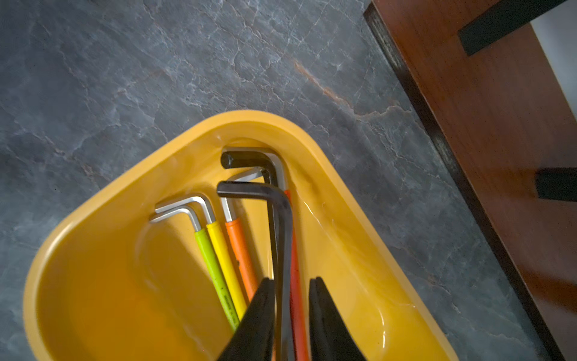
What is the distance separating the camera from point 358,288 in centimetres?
18.1

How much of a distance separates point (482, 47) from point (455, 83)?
3.9cm

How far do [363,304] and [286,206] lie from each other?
12.2cm

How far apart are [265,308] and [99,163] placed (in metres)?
0.164

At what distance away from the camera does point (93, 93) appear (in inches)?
5.95

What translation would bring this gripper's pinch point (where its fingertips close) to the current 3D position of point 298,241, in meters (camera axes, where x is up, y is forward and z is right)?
(0.000, 0.077, 0.008)

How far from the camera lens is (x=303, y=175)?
157mm

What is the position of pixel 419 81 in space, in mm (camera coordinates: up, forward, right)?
(79, 180, 116)

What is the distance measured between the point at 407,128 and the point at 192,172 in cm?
19.4

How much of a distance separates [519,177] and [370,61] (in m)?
0.179

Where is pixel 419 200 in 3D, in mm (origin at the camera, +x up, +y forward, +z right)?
(-21, 195, 126)

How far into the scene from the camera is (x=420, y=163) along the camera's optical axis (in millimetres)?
195

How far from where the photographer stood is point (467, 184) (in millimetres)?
192

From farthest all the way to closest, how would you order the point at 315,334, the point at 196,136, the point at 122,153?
the point at 122,153, the point at 196,136, the point at 315,334

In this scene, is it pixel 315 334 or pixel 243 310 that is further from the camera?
pixel 243 310

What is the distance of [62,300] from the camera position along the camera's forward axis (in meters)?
0.100

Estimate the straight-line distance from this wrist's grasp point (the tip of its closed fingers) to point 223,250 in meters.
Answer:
0.082

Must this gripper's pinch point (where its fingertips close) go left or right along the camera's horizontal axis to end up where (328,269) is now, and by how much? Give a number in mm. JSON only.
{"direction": "right", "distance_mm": 34}

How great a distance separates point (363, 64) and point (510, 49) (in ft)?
0.479

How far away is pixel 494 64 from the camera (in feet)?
0.627

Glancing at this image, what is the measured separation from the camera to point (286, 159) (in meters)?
0.158

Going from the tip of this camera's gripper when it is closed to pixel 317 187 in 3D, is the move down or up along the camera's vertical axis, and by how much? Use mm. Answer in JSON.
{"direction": "up", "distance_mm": 44}

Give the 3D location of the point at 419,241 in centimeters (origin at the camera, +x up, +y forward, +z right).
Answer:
(-5.8, 19.6, 12.7)

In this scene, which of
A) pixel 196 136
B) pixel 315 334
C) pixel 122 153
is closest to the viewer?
pixel 315 334

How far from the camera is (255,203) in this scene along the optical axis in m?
0.168

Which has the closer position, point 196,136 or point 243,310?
point 196,136

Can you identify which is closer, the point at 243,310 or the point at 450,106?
the point at 243,310
